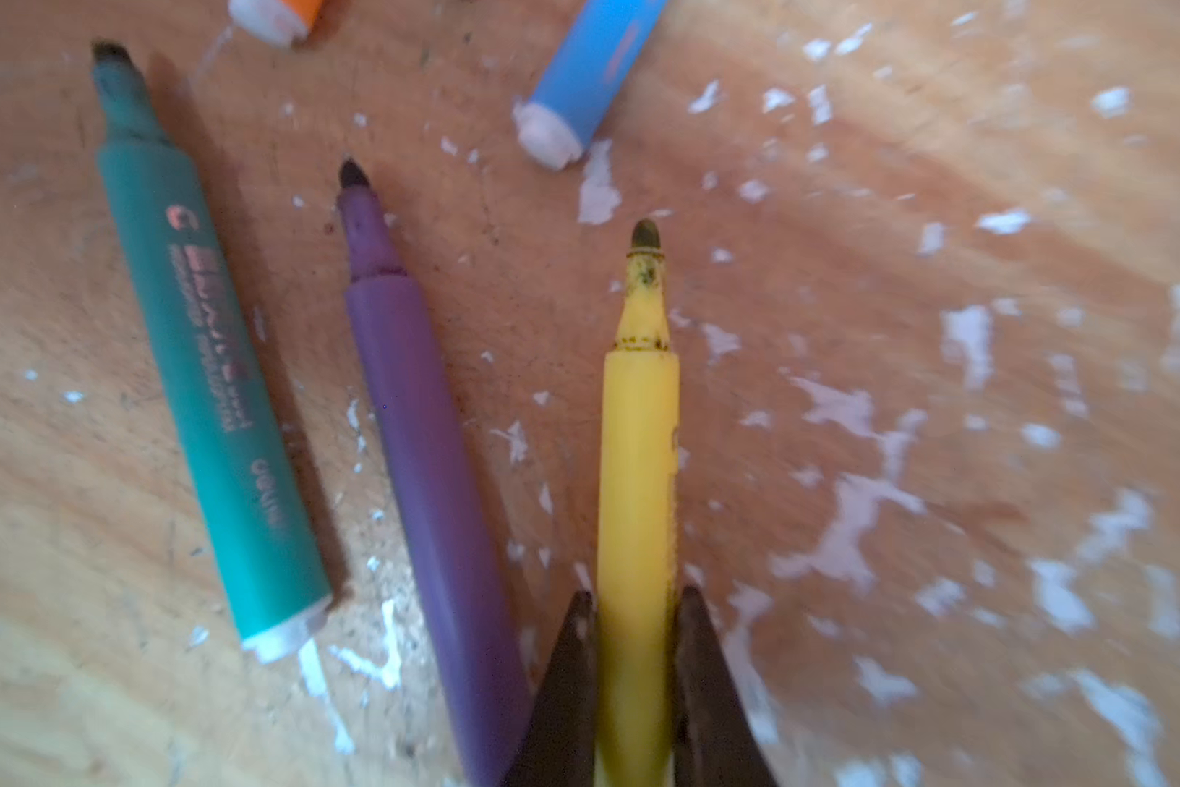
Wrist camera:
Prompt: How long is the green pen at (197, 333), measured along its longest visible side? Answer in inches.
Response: Around 4.8 inches long.

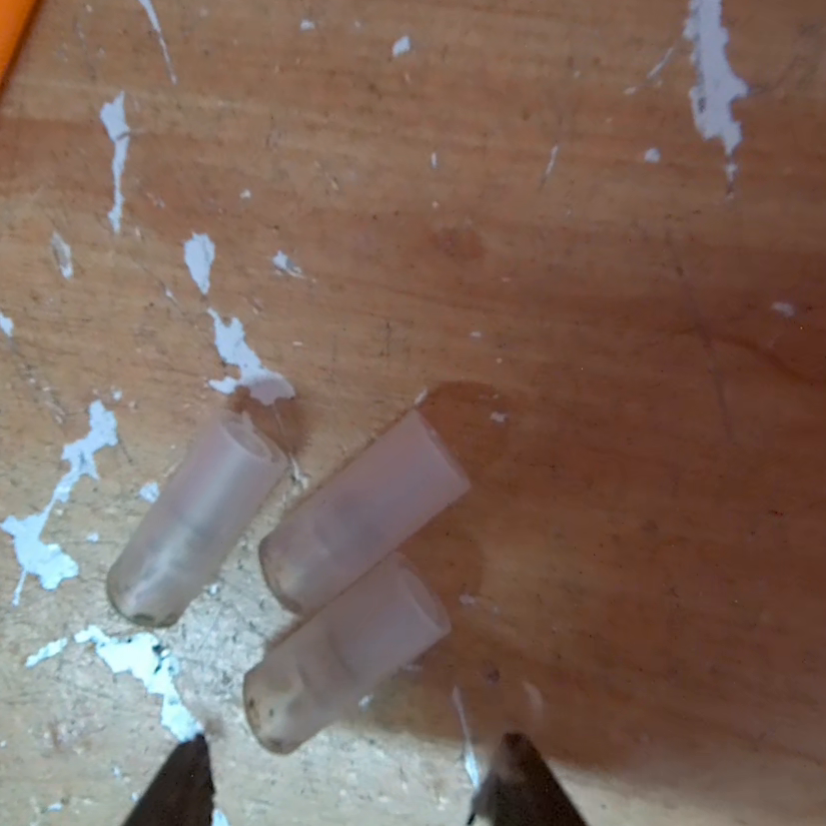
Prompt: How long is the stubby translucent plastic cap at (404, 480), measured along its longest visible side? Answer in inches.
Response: Around 1.5 inches long.

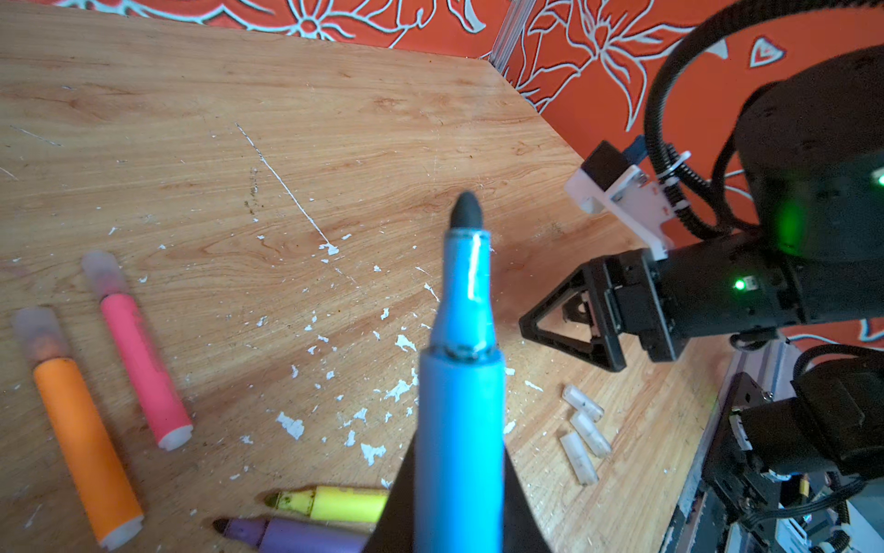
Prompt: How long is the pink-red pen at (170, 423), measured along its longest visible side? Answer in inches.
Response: Around 5.3 inches long.

